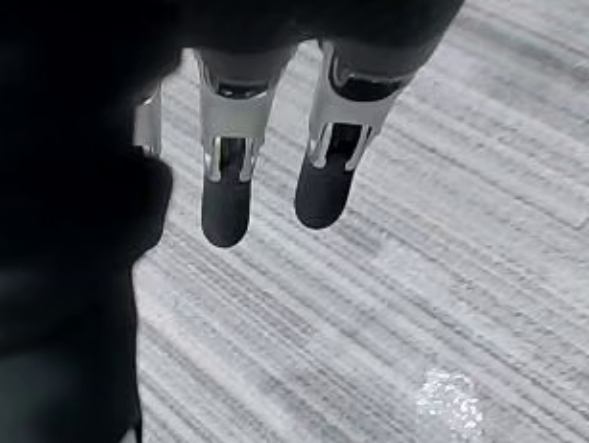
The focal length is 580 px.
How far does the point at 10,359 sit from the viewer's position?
0.178 ft

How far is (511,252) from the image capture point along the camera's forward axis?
0.594 metres

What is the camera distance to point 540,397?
21.58 inches

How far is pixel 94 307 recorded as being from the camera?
6.0 cm

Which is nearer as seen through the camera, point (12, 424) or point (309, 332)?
point (12, 424)

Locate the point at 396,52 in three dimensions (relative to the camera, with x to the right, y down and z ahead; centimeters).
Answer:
(1.7, -2.8, 11.2)

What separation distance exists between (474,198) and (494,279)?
0.269 feet

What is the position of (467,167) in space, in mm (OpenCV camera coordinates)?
(165, -48, 628)

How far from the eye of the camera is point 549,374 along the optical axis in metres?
0.553

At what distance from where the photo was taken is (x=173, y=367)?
64.4 cm

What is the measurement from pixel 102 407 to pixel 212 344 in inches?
23.26

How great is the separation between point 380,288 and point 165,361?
254 mm

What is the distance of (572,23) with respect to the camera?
64.9 cm

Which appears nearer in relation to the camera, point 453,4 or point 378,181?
point 453,4

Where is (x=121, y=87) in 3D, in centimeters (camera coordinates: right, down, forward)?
(-1.7, -1.3, 5.8)

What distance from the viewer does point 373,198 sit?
2.111 feet

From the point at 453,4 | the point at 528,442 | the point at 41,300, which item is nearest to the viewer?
the point at 41,300

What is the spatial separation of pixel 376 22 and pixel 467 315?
53.1 cm

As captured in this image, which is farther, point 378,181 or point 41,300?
point 378,181

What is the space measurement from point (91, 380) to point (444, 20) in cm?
7.6

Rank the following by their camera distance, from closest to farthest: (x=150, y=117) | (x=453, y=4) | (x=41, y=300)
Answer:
(x=41, y=300), (x=453, y=4), (x=150, y=117)

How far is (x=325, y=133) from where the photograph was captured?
0.494 feet

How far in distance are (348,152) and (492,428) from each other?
18.57 inches
